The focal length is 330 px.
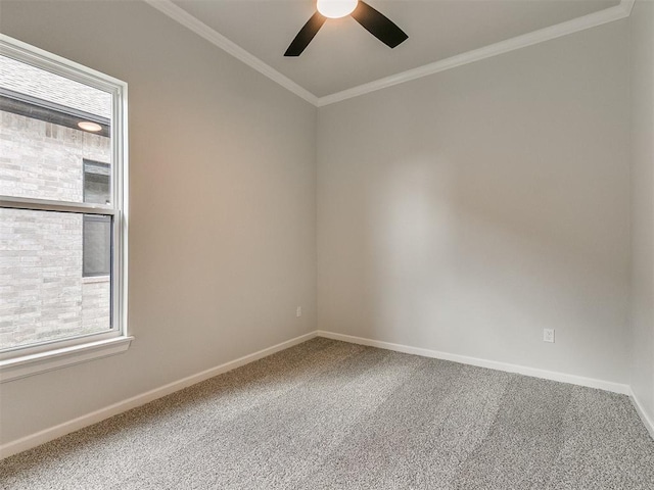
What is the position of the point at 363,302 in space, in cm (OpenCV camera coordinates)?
(39, 62, 355)

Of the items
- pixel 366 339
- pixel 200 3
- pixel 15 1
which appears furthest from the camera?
pixel 366 339

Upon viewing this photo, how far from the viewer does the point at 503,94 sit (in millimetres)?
2797

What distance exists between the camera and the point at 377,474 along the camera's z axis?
155cm

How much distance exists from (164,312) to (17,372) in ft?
2.62

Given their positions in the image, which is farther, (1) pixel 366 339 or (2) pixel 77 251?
(1) pixel 366 339

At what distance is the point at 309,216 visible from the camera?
3.74 metres

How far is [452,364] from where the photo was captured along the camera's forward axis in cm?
295

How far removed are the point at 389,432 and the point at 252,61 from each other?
309 cm

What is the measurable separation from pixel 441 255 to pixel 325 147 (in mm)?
1774

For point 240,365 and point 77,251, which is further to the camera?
point 240,365

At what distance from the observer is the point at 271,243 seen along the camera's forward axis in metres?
3.24

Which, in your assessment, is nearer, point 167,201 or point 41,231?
point 41,231

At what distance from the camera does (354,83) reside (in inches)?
136

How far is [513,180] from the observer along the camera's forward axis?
2754 mm

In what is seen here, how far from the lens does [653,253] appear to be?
6.06ft

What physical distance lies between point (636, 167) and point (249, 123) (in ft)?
9.54

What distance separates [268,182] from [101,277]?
5.25 feet

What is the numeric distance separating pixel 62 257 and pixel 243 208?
4.40ft

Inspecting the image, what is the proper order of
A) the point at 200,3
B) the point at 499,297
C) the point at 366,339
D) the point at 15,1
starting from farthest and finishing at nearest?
1. the point at 366,339
2. the point at 499,297
3. the point at 200,3
4. the point at 15,1

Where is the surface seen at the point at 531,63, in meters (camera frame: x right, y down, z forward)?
(1.65, -1.46, 2.68)

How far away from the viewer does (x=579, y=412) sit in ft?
6.89

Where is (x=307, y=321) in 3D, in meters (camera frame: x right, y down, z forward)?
(-0.22, 0.85, 3.72)
